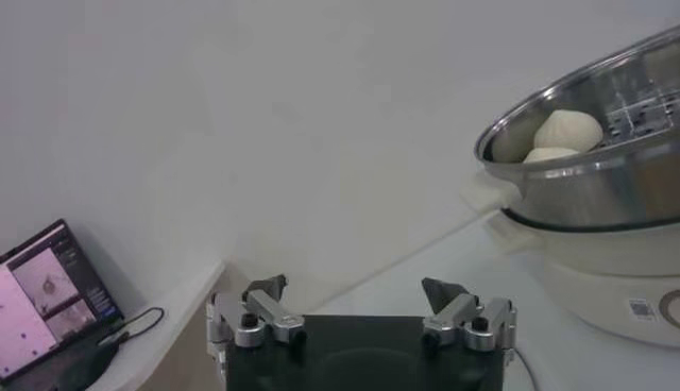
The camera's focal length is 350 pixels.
Estimate the distance from the camera to pixel column 478, row 241. (Unit: cm) 66.7cm
How far off is pixel column 68, row 355 from whoever took this picture? (Unit: cm) 77.7cm
Depth to pixel column 584, row 310, please. (Unit: cm) 37.7cm
Looking at this photo, what's the depth of pixel column 354, row 109? (Unit: cm) 68.0cm
